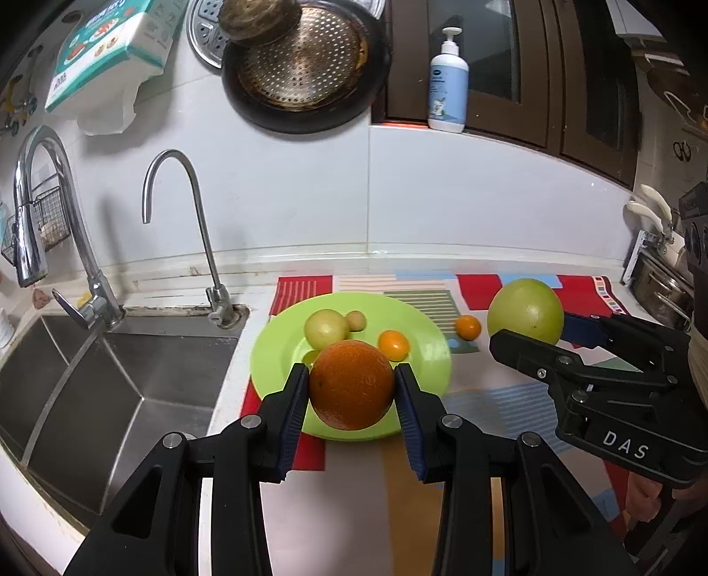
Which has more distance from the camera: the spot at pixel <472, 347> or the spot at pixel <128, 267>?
The spot at pixel <128, 267>
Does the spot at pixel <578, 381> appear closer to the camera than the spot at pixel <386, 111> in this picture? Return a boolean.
True
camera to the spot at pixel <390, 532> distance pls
Approximately 15.0 cm
